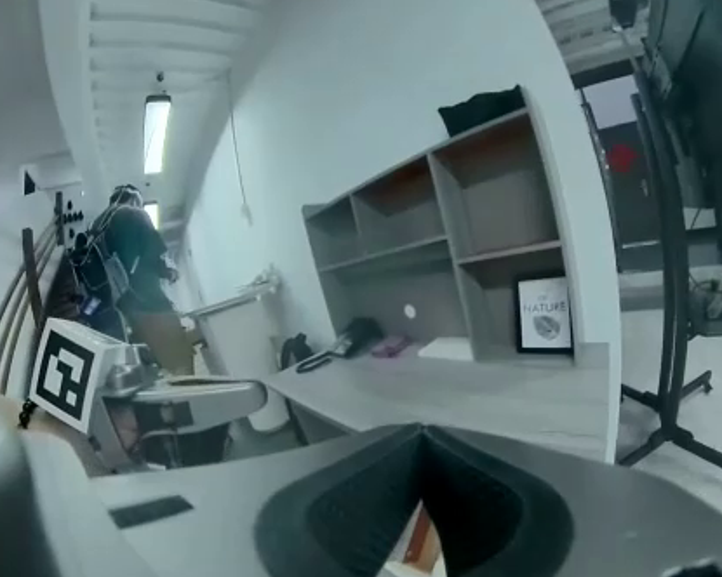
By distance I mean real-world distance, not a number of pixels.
1. Please compute the straight-line distance between the spot at (442,303) and the spot at (449,164).
roughly 42.3 cm
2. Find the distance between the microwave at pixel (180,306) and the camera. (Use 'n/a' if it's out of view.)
n/a
3. At which pixel can you see a desk, and how far away, in centimeters? (Use 'n/a' if it's out of view.)
(454,395), 50.3 cm
4. From where the camera sits, does the spot at (260,438) lie nearer than the spot at (540,317)? Return a boolean.
false
